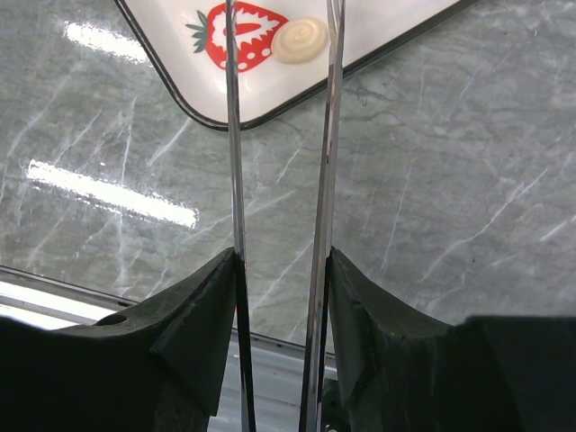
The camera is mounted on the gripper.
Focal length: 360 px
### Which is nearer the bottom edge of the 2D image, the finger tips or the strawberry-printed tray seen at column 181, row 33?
the finger tips

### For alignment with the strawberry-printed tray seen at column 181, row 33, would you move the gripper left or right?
left

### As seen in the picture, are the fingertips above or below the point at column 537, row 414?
above

